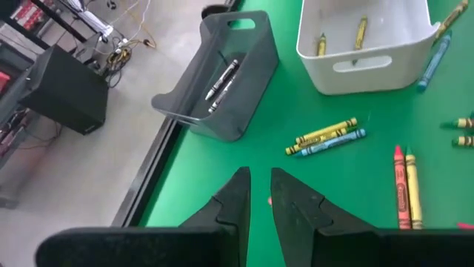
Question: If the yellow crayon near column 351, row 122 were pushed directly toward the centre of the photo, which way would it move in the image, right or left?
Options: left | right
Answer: left

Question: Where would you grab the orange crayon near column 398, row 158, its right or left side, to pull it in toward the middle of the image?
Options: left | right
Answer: left

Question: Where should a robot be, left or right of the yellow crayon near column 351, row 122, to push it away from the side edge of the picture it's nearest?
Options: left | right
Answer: right

